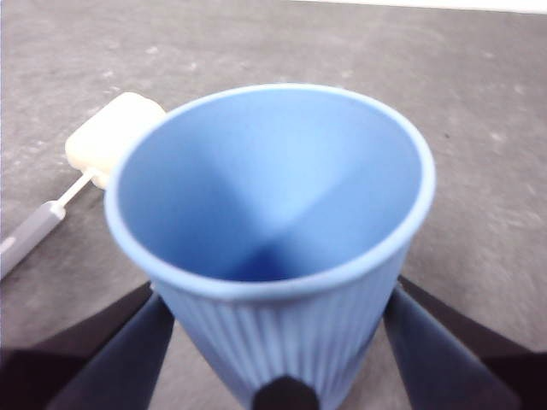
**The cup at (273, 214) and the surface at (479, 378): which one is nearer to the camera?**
The surface at (479, 378)

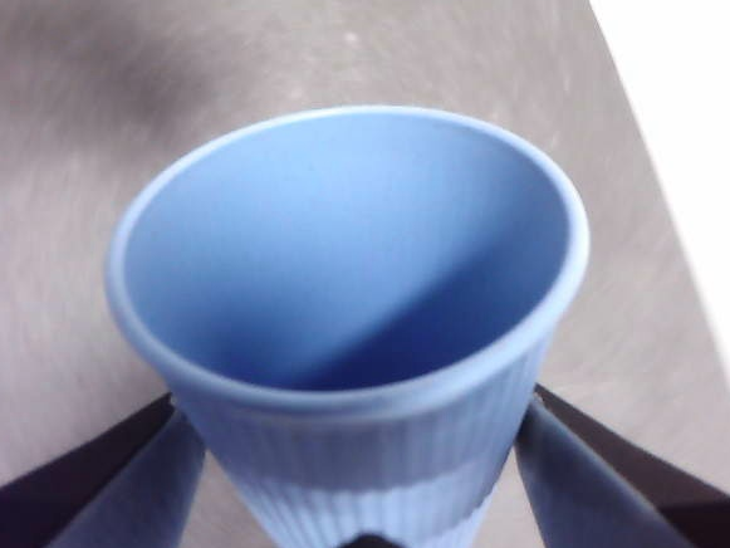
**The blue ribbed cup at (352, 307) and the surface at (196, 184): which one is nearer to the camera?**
The surface at (196, 184)

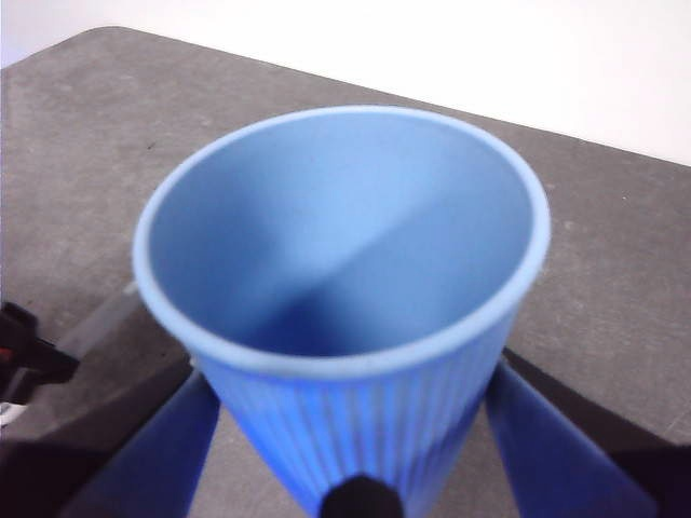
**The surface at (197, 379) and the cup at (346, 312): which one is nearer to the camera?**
The surface at (197, 379)

